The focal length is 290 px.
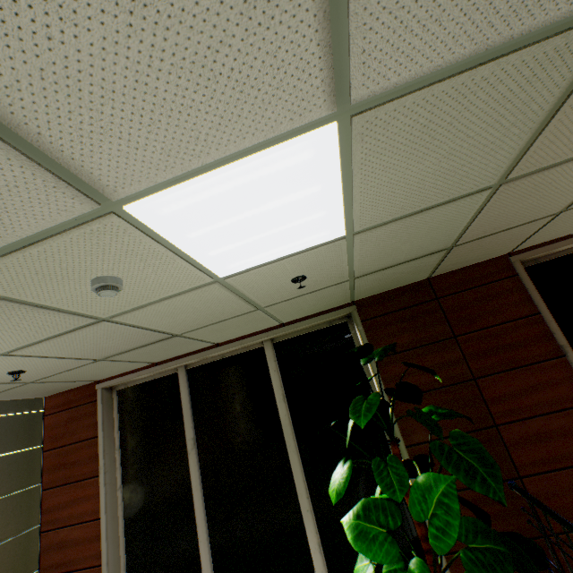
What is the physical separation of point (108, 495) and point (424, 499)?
415 centimetres

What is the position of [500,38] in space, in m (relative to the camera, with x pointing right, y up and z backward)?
(0.70, 0.82, -0.95)

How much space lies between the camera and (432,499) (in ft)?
6.05

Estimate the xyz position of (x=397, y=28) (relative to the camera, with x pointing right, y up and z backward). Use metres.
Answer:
(0.33, 0.76, -0.84)

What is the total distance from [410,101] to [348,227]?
2.92ft

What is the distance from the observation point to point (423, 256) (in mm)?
2865

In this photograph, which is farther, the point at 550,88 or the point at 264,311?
the point at 264,311

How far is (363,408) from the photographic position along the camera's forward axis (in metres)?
2.24

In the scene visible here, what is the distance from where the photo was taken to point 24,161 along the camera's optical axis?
923 millimetres

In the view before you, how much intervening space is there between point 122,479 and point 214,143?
4.90 metres

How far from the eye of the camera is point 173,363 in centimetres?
417

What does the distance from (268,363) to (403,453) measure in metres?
1.93

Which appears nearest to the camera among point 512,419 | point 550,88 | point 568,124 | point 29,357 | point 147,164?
point 147,164

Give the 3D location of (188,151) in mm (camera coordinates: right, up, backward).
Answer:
(-357, 491, -1044)

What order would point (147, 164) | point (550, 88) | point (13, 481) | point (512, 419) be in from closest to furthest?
point (147, 164)
point (550, 88)
point (512, 419)
point (13, 481)

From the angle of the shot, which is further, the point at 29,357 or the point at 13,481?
the point at 13,481

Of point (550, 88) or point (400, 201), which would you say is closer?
point (550, 88)

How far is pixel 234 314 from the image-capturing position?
9.93 feet

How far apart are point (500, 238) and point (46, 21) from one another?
357 centimetres

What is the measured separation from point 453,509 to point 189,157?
93.1 inches

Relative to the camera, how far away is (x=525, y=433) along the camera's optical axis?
305cm

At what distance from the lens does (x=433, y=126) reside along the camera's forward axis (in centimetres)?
124

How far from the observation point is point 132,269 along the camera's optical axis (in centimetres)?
170
